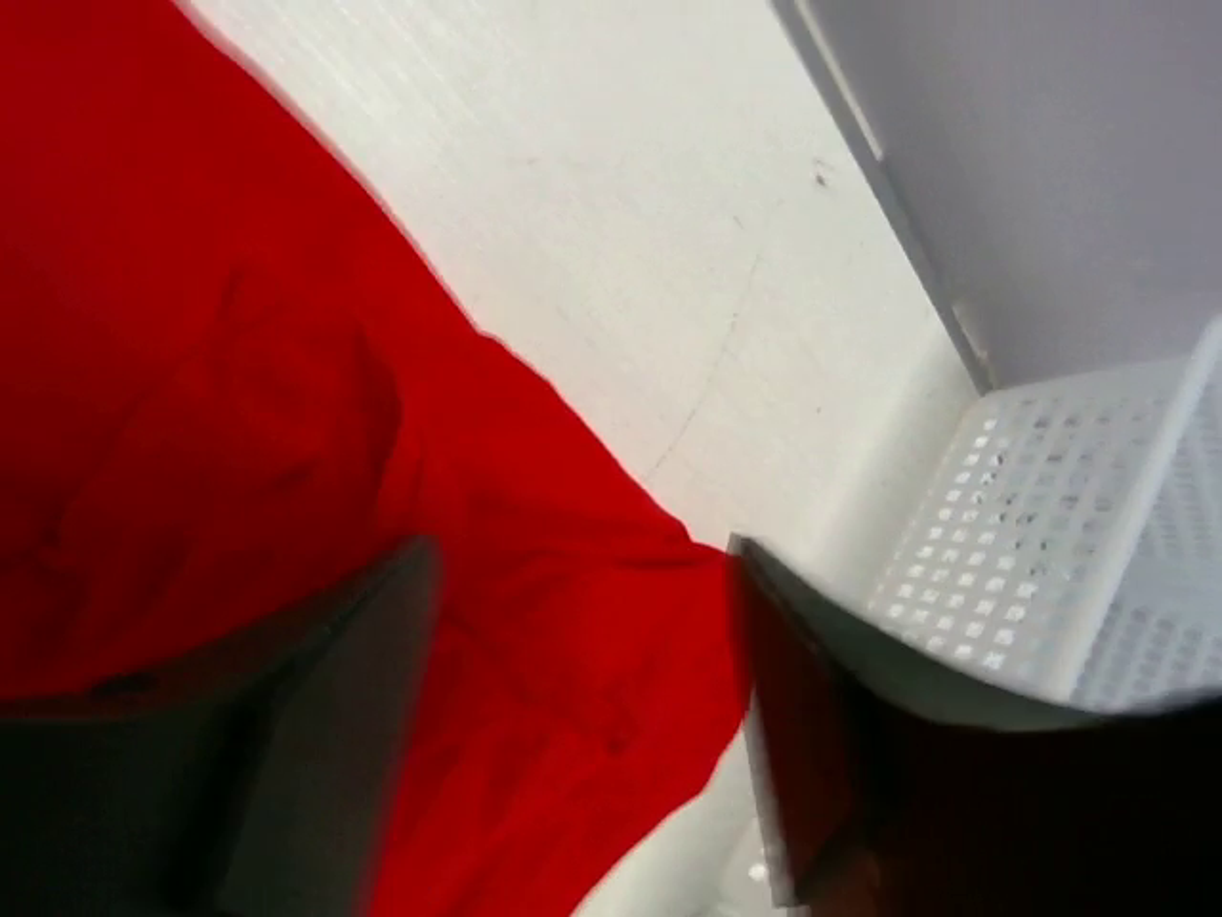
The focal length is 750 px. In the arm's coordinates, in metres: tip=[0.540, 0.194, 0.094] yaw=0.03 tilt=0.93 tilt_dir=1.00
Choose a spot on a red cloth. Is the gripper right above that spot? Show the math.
Red cloth: at (249, 392)
Going straight down, the gripper lands at: (429, 493)
Gap right in the image: about -0.044 m
Gap up in the image: about 0.029 m
Image right, in the arm's axes = (cos(yaw), sin(yaw)) = (cos(0.03), sin(0.03)) = (1.000, 0.030)
Image up, in the arm's axes = (-sin(yaw), cos(yaw)) = (-0.030, 1.000)
Move = gap right * image right + gap up * image up = -0.044 * (1.000, 0.030) + 0.029 * (-0.030, 1.000) = (-0.045, 0.028) m
Target = tip + move = (0.540, 0.194) + (-0.045, 0.028) = (0.495, 0.222) m
Distance to move = sqrt((-0.045)^2 + 0.028^2) = 0.053 m
Lined up (within 0.02 m)? 0.053 >= 0.02, so no
